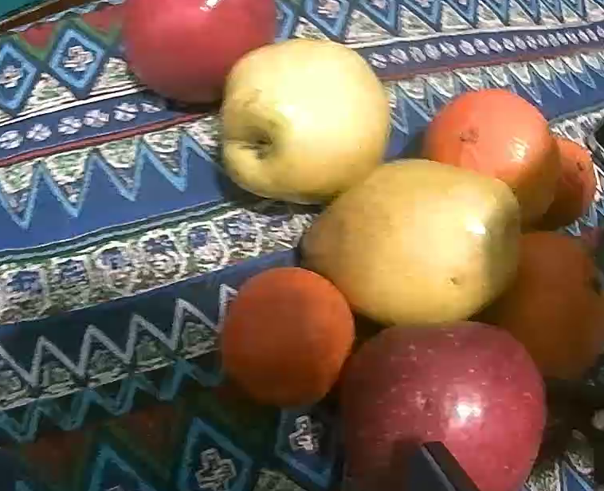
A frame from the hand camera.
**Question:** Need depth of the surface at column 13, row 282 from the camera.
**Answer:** The camera is 16.1 cm from the surface at column 13, row 282.

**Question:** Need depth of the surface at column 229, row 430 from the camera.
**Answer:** The camera is 16.4 cm from the surface at column 229, row 430.

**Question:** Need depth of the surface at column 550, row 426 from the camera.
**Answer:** The camera is 18.8 cm from the surface at column 550, row 426.

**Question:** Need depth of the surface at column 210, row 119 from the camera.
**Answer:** The camera is 22.8 cm from the surface at column 210, row 119.

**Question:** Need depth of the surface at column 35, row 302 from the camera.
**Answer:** The camera is 16.1 cm from the surface at column 35, row 302.

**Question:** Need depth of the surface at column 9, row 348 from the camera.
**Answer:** The camera is 14.8 cm from the surface at column 9, row 348.

